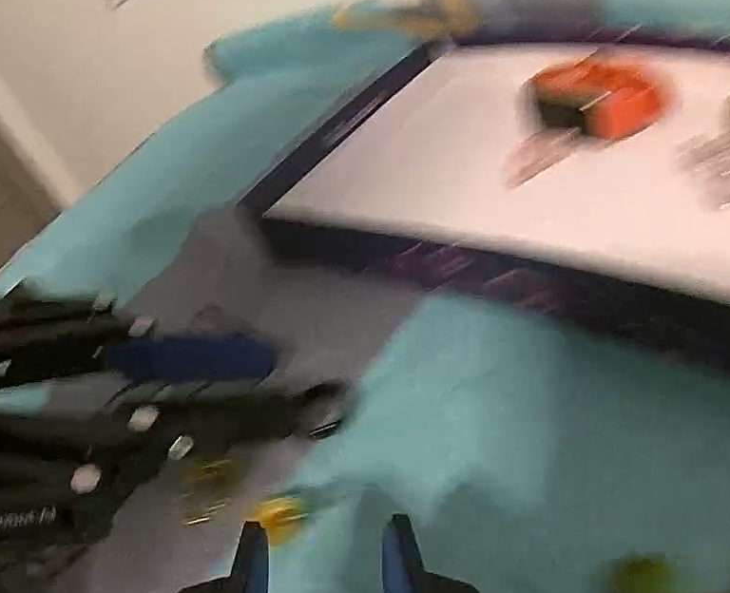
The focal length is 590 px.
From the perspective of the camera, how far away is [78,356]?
0.616 feet

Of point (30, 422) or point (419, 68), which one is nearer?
point (30, 422)

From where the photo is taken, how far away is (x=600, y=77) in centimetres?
27.4

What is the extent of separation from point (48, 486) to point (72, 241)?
0.358 m

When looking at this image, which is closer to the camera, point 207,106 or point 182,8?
point 207,106

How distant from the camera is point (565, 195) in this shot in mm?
228

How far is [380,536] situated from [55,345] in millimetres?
127

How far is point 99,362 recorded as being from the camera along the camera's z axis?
193mm

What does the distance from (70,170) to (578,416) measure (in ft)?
4.755

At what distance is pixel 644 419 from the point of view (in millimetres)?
148

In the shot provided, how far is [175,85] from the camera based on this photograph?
29.31 inches

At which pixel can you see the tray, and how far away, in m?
[649,309], 0.151 m

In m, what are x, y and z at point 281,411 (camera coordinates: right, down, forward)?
(-0.026, 0.035, 0.176)

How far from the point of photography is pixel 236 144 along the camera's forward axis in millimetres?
419

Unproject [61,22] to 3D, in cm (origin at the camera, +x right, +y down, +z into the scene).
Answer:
(-47.7, -47.3, 78.9)

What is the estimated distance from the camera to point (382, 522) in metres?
0.156

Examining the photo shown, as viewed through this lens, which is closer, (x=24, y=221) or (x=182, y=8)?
(x=182, y=8)

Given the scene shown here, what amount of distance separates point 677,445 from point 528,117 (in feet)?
0.646
